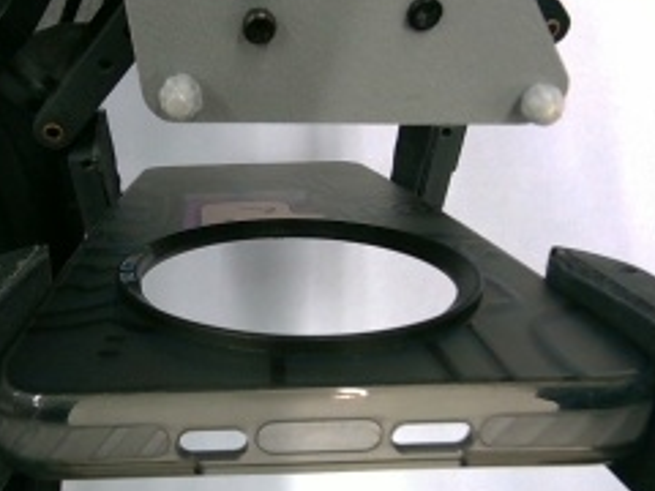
The depth of the spot at (170, 402) is 6.4cm.
In this photo, of the phone case near (320, 364) and the spot at (339, 31), the more distant one is the spot at (339, 31).
Judging by eye, the spot at (454, 402) is 7.1cm from the camera.
Of the spot at (508, 364) and the spot at (552, 148), the one farther from the camera is the spot at (552, 148).
